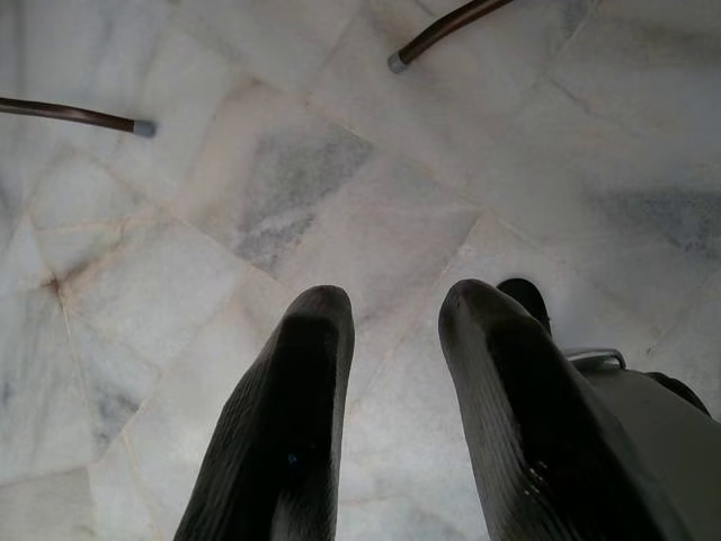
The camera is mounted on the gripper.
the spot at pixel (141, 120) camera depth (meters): 0.789
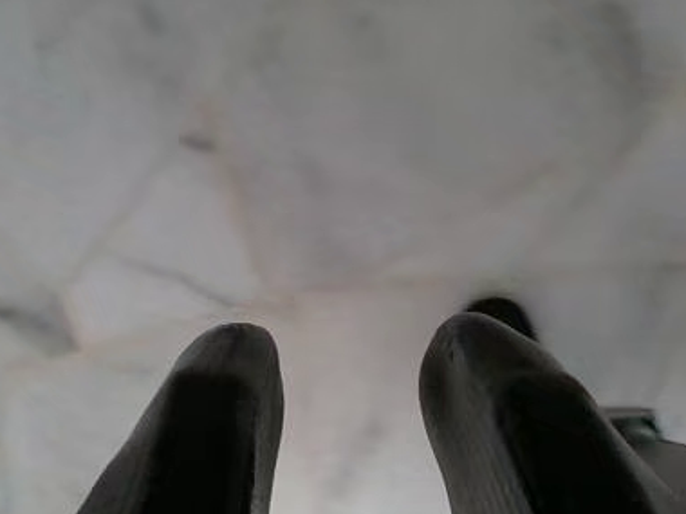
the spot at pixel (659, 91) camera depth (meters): 0.629
